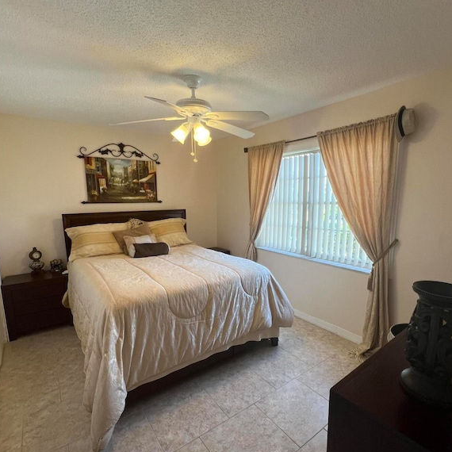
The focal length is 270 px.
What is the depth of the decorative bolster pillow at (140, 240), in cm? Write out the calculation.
Edge pixels: (124, 241), (156, 241)
Actual size ≈ 38.6 cm
Size in pixels = 156 − 124 = 32 px
Depth = focal length × actual size ÷ size in pixels = 270 × 38.6 ÷ 32 = 325.7 cm
